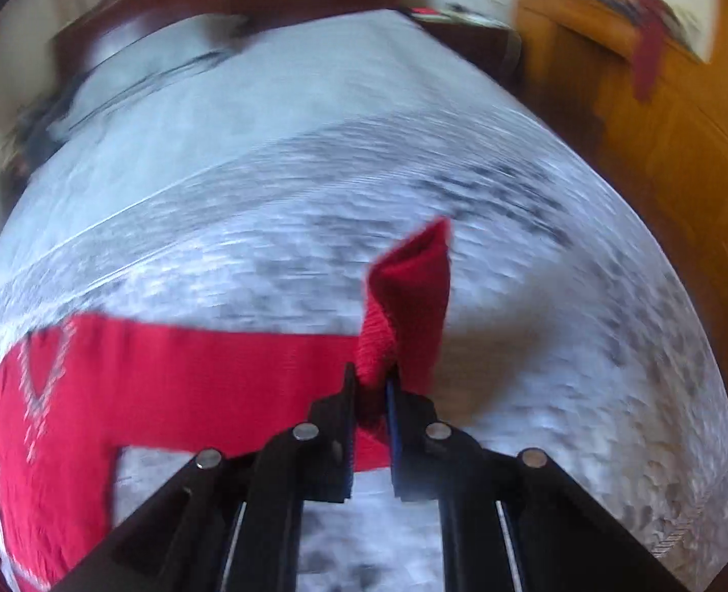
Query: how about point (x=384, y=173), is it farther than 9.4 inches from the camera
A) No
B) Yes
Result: B
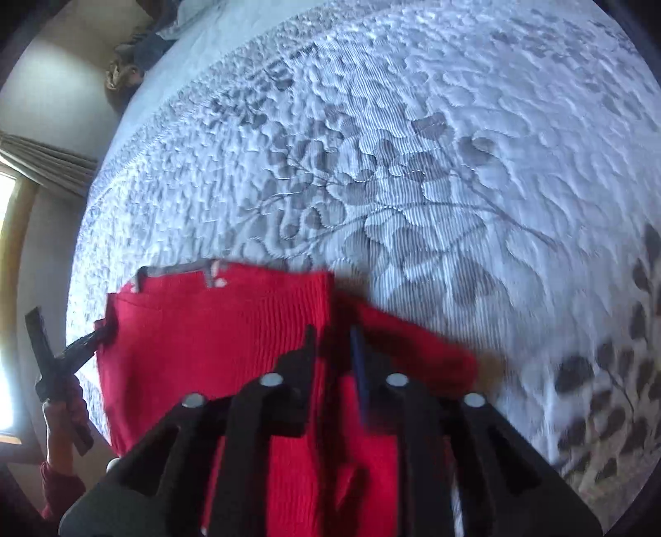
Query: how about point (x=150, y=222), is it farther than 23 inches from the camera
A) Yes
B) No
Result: B
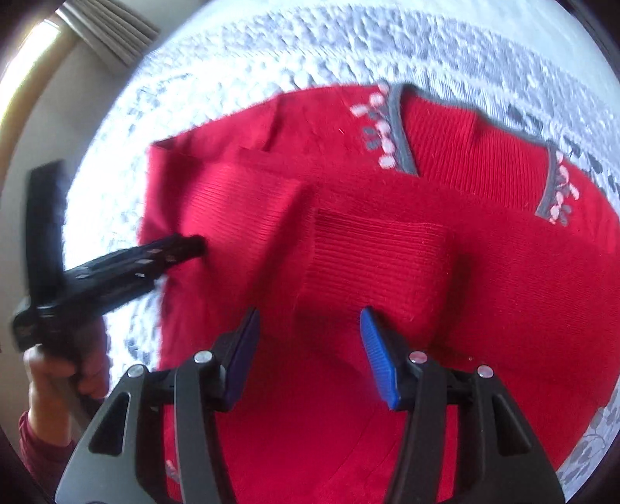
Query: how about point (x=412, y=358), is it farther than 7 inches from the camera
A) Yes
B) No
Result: B
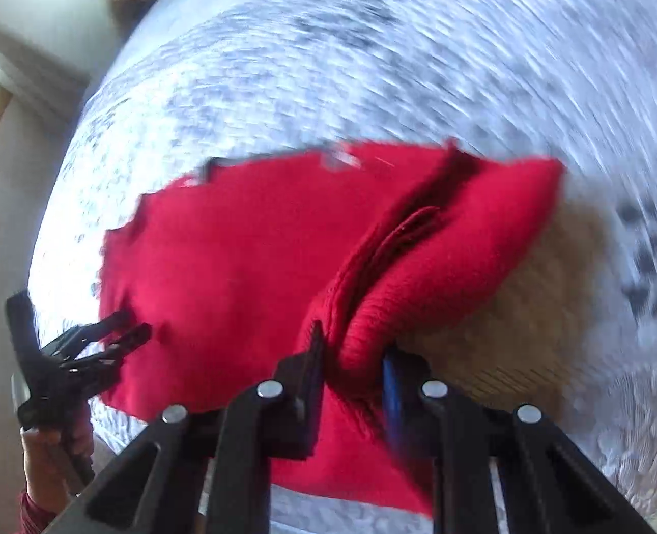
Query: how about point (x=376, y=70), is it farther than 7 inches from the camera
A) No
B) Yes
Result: B
